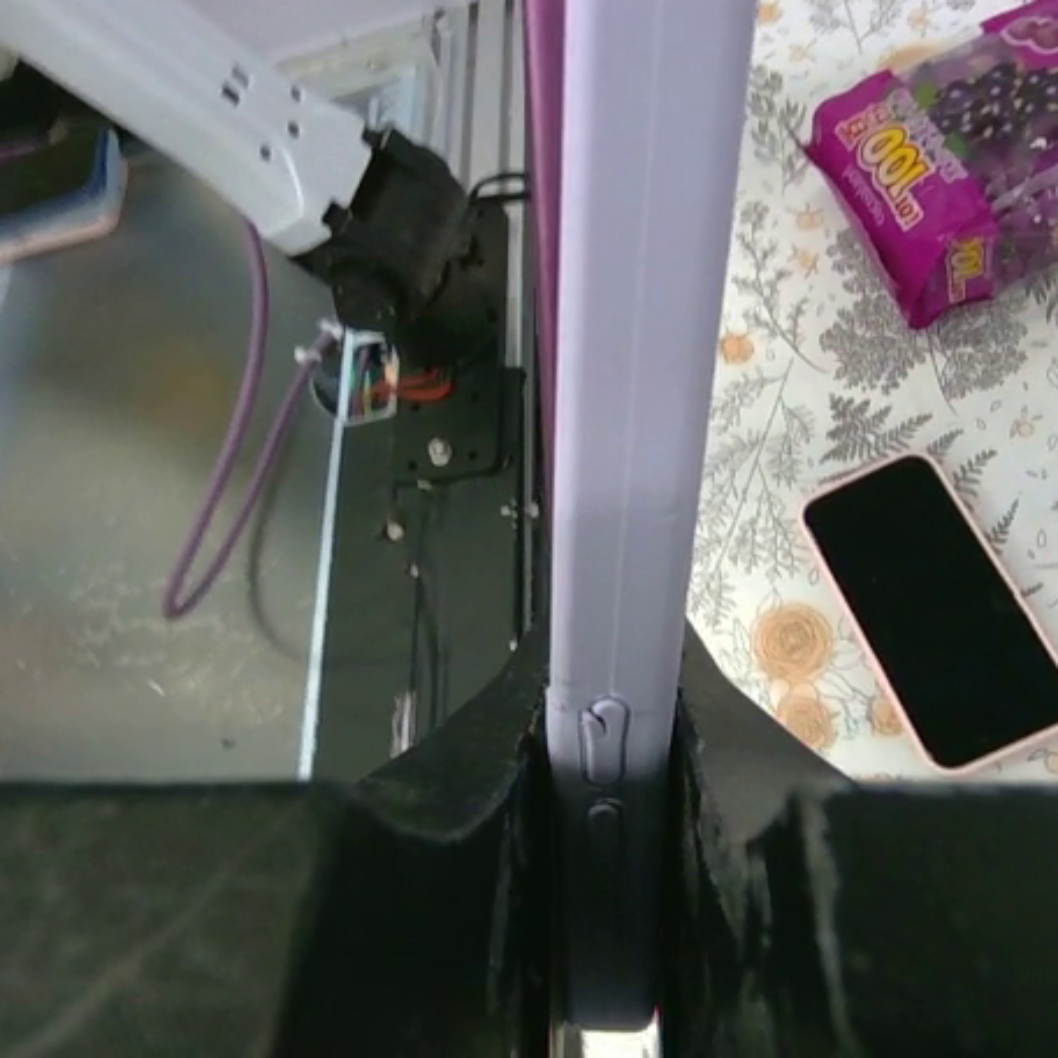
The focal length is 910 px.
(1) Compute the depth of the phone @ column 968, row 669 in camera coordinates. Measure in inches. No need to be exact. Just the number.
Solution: 16
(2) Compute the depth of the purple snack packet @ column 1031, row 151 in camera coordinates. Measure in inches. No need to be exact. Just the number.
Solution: 17
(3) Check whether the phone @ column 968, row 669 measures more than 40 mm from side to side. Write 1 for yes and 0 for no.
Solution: 1
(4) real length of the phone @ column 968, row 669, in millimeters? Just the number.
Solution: 147
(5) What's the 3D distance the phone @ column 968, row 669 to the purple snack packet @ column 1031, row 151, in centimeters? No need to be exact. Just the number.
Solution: 24
